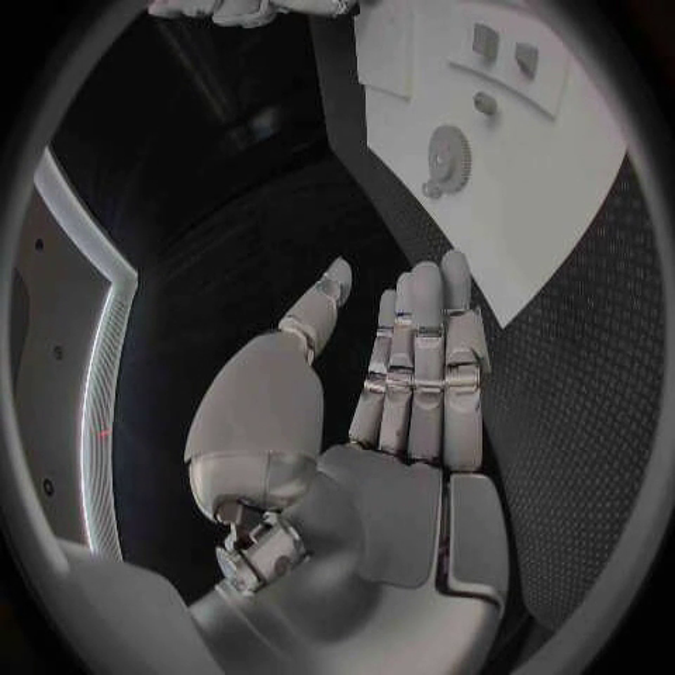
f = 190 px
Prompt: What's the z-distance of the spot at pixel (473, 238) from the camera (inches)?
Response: It's 6.9 inches away.

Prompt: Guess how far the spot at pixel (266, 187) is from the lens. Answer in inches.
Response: I'd say 35.6 inches.

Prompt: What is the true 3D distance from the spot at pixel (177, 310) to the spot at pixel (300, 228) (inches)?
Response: About 30.4 inches apart.

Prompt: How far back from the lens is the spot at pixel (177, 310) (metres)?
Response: Roughly 0.853 metres from the viewpoint.

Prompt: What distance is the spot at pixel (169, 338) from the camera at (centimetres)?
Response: Maybe 80.3 centimetres.

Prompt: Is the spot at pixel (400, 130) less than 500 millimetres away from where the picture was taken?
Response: yes

